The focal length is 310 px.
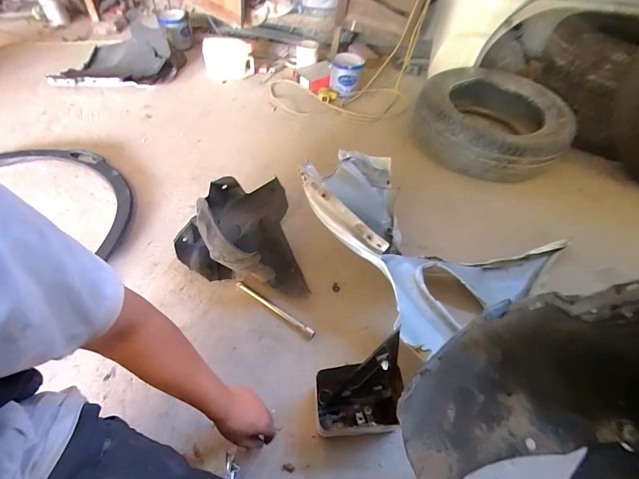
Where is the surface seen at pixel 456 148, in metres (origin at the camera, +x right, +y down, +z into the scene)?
(0.517, -0.342, 1.149)

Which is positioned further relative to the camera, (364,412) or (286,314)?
(286,314)

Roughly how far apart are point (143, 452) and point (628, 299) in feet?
1.97

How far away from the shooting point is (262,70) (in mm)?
1671

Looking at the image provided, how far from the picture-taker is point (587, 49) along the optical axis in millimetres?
1309

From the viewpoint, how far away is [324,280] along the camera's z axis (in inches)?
33.46

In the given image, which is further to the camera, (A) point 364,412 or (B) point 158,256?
(B) point 158,256

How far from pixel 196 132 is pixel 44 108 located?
2.185 ft

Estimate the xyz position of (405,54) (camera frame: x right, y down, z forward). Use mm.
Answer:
(579, -1256, 2066)

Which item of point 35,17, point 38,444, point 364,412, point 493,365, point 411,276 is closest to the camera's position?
point 38,444

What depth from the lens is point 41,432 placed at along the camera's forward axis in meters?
0.33

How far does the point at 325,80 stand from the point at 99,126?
1.05 meters

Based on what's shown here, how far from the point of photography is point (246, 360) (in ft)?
2.34

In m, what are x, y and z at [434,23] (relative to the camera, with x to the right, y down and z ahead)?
(0.705, -1.329, 1.875)

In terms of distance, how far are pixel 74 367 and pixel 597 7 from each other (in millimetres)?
2278

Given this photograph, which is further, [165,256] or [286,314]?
[165,256]

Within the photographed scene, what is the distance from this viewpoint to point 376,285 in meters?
0.84

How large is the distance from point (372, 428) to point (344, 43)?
2107mm

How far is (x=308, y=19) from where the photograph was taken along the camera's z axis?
1.70 meters

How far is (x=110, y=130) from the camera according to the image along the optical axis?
1263mm

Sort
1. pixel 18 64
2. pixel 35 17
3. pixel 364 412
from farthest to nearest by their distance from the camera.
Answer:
pixel 35 17, pixel 18 64, pixel 364 412

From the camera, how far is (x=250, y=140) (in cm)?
131.1

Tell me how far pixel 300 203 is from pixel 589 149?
4.102 ft
